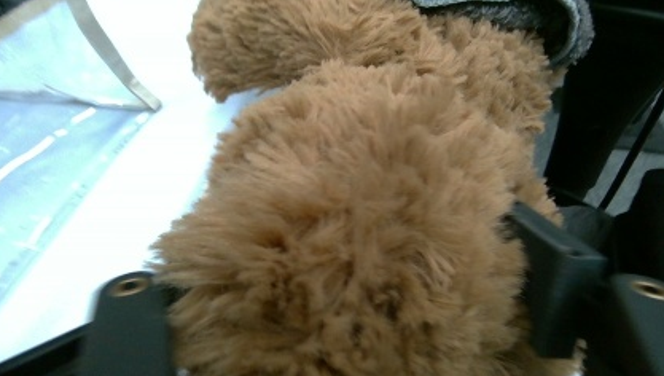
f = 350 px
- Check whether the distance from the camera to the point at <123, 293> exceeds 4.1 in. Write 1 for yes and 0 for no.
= 0
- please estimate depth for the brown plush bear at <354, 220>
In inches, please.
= 2.7
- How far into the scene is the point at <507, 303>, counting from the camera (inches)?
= 2.9
